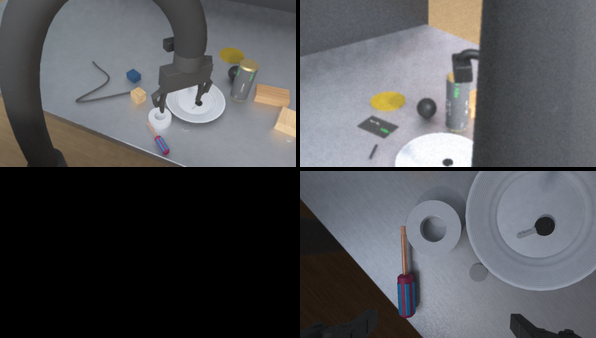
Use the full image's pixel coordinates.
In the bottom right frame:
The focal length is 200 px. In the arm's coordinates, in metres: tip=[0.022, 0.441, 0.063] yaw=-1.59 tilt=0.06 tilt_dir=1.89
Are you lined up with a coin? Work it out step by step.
Coin: pixel (478, 272)
Spot straight below the gripper: (450, 279)
Error right in the picture: about 0.036 m
Error up in the picture: about 0.012 m
Picture right, in the arm's axes = (cos(yaw), sin(yaw)) = (cos(-1.59), sin(-1.59)) = (-0.019, -1.000)
Picture up, in the arm's axes = (-sin(yaw), cos(yaw)) = (1.000, -0.019)
Move = error right * picture right + error up * picture up = 0.036 * (-0.019, -1.000) + 0.012 * (1.000, -0.019) = (0.011, -0.036) m
Target = tip + move = (0.022, 0.441) + (0.011, -0.036) = (0.033, 0.405) m
Length of the move = sqrt(0.011^2 + (-0.036)^2) = 0.038 m
Lined up (within 0.02 m)? 0.038 >= 0.02, so no
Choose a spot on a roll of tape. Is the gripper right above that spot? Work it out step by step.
Roll of tape: pixel (418, 222)
Spot straight below the gripper: (450, 279)
Error right in the picture: about -0.038 m
Error up in the picture: about 0.072 m
Picture right, in the arm's axes = (cos(yaw), sin(yaw)) = (cos(-1.59), sin(-1.59)) = (-0.019, -1.000)
Picture up, in the arm's axes = (-sin(yaw), cos(yaw)) = (1.000, -0.019)
Move = error right * picture right + error up * picture up = -0.038 * (-0.019, -1.000) + 0.072 * (1.000, -0.019) = (0.073, 0.037) m
Target = tip + move = (0.022, 0.441) + (0.073, 0.037) = (0.095, 0.478) m
Length of the move = sqrt(0.073^2 + 0.037^2) = 0.082 m
Lined up (within 0.02 m)? 0.082 >= 0.02, so no
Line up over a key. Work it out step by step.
Key: pixel (540, 228)
Spot straight below the gripper: (450, 279)
Error right in the picture: about 0.108 m
Error up in the picture: about 0.070 m
Picture right, in the arm's axes = (cos(yaw), sin(yaw)) = (cos(-1.59), sin(-1.59)) = (-0.019, -1.000)
Picture up, in the arm's axes = (-sin(yaw), cos(yaw)) = (1.000, -0.019)
Move = error right * picture right + error up * picture up = 0.108 * (-0.019, -1.000) + 0.070 * (1.000, -0.019) = (0.068, -0.109) m
Target = tip + move = (0.022, 0.441) + (0.068, -0.109) = (0.090, 0.332) m
Length of the move = sqrt(0.068^2 + (-0.109)^2) = 0.128 m
Lined up to begin with (within 0.02 m)? 0.128 >= 0.02, so no
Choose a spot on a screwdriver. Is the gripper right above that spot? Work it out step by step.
Screwdriver: pixel (405, 283)
Spot straight below the gripper: (450, 279)
Error right in the picture: about -0.053 m
Error up in the picture: about -0.002 m
Picture right, in the arm's axes = (cos(yaw), sin(yaw)) = (cos(-1.59), sin(-1.59)) = (-0.019, -1.000)
Picture up, in the arm's axes = (-sin(yaw), cos(yaw)) = (1.000, -0.019)
Move = error right * picture right + error up * picture up = -0.053 * (-0.019, -1.000) + (-0.002) * (1.000, -0.019) = (-0.001, 0.053) m
Target = tip + move = (0.022, 0.441) + (-0.001, 0.053) = (0.021, 0.494) m
Length of the move = sqrt((-0.001)^2 + 0.053^2) = 0.053 m
Lined up (within 0.02 m)? 0.053 >= 0.02, so no
